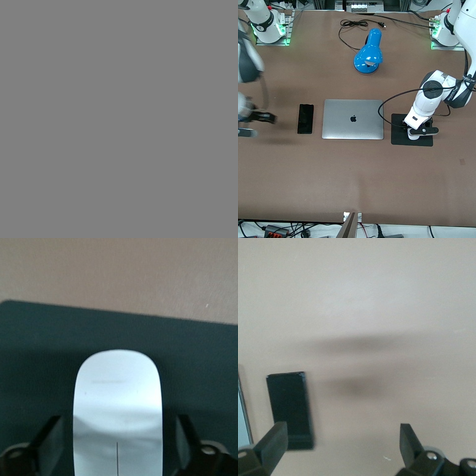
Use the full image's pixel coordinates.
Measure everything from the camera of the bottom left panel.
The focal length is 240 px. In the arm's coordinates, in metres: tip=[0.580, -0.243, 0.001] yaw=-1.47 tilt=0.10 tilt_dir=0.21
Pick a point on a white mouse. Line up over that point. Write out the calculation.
White mouse: pixel (116, 405)
Going straight down, the gripper lands at: (120, 423)
Offset right in the image ≈ -0.001 m
Offset up in the image ≈ 0.016 m
Image right, in the arm's axes = (cos(yaw), sin(yaw)) = (cos(-1.47), sin(-1.47)) = (0.101, -0.995)
Image up, in the arm's axes = (-sin(yaw), cos(yaw)) = (0.995, 0.101)
Move = offset right · image right + offset up · image up = -0.001 · (0.101, -0.995) + 0.016 · (0.995, 0.101) = (0.016, 0.003) m
New position = tip + move = (0.580, -0.243) + (0.016, 0.003) = (0.596, -0.240) m
Length of the move = √(0.016² + 0.003²) = 0.016 m
Already lined up (within 0.02 m)? 0.016 < 0.02, so yes
